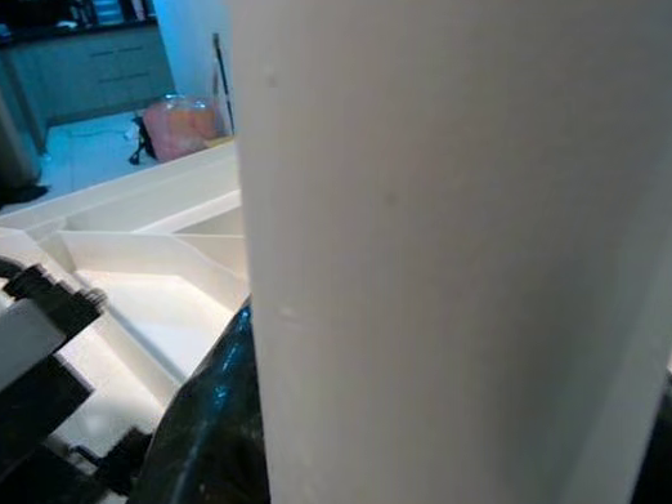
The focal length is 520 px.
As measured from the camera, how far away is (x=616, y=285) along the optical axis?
0.048m

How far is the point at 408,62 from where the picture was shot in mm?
39

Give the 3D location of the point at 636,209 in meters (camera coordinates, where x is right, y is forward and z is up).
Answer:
(0.027, 0.045, 0.004)

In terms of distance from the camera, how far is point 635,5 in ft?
0.120

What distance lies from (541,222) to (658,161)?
12 millimetres

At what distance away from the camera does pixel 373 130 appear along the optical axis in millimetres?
41

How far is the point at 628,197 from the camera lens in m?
0.044

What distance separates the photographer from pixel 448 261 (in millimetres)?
45

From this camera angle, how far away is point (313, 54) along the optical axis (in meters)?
0.040

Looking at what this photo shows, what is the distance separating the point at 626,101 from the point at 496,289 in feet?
0.062

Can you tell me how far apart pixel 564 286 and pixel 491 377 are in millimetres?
11

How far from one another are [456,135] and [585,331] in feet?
0.078

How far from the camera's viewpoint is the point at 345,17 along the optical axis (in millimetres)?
38

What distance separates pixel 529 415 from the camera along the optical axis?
0.170ft

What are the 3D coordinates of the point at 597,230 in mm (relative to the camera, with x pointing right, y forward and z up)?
(23, 45, 2)

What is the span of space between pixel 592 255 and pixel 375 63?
2.6 cm

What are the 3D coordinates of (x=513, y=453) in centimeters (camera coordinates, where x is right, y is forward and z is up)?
(1.8, 5.4, -2.1)
